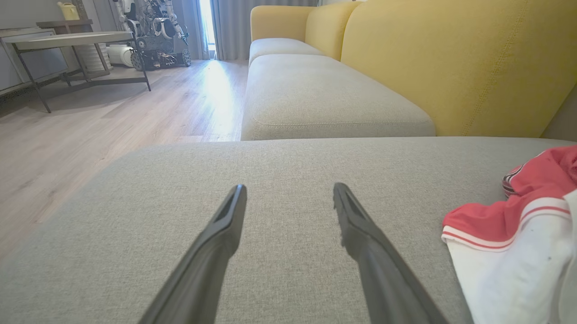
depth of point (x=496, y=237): 0.2 meters
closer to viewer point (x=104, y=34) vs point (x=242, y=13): point (x=104, y=34)
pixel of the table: (x=67, y=41)
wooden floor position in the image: (x=90, y=134)
